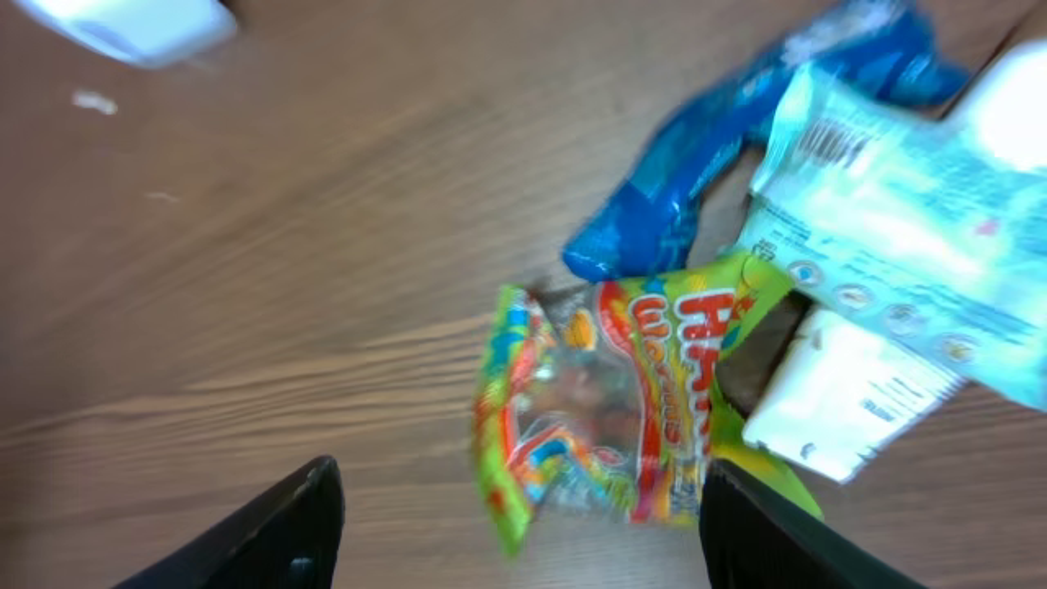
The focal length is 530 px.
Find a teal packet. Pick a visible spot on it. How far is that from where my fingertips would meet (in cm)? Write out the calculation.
Where the fingertips would meet: at (517, 487), depth: about 9.5 cm
Teal packet: at (900, 220), depth: about 18.6 cm
Ahead = object depth - fingertip depth = 18.6 - 9.5 = 9.1 cm
Right of the fingertips: about 13.5 cm
Down from the fingertips: about -6.0 cm
Straight-line distance = sqrt(ahead^2 + right^2 + down^2) = sqrt(9.1^2 + 13.5^2 + (-6.0)^2) = 17.4 cm
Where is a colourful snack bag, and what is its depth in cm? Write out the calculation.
Location: (606, 419)
Edges: (621, 282), (651, 520)
Span in the image = sqrt((651 - 621)^2 + (520 - 282)^2) = 240 px
Real span: about 10.9 cm
Distance from the camera = focal length * real span / span in the image = 530 * 10.9 / 240 = 24.1 cm
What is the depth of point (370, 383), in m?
0.31
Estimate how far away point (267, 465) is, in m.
0.34
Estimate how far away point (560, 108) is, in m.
0.28
